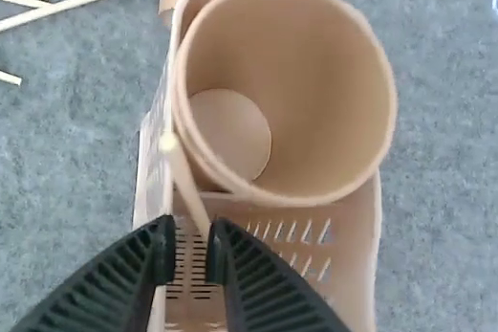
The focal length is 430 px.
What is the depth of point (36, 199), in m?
0.271
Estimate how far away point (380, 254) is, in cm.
32.0
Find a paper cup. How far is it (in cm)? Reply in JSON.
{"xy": [321, 95], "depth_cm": 18.1}
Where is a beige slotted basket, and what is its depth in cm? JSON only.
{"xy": [336, 235], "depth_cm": 17.2}
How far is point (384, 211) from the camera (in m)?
0.327
